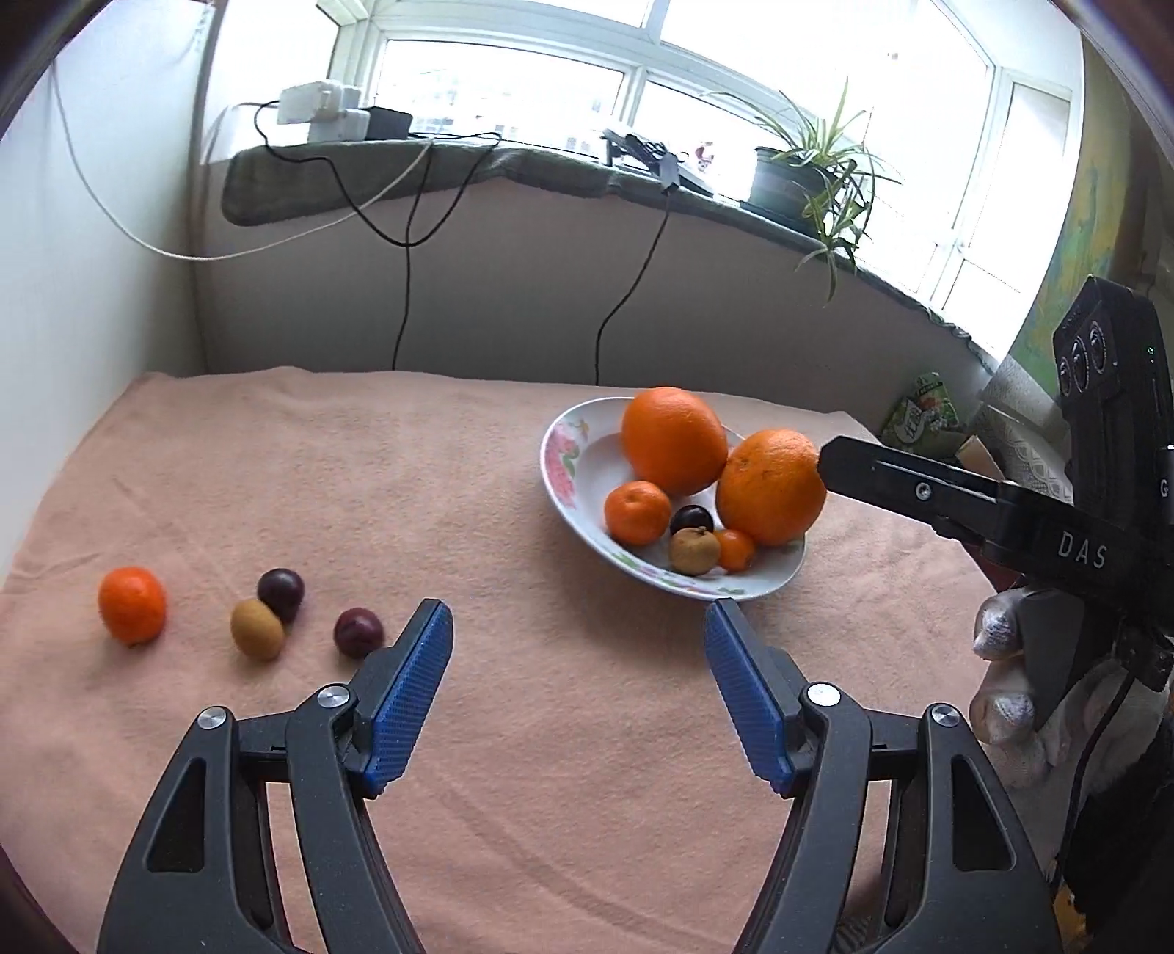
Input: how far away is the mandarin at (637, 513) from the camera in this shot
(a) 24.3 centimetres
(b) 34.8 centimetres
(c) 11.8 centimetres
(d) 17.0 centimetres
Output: (a) 24.3 centimetres
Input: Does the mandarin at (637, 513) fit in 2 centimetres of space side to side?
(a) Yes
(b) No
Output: (b) No
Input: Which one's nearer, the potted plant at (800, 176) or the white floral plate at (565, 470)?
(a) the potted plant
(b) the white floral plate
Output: (b) the white floral plate
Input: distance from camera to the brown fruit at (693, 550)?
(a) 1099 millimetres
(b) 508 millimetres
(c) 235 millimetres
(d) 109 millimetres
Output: (c) 235 millimetres
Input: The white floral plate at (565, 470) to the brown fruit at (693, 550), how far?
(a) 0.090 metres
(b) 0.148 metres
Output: (a) 0.090 metres
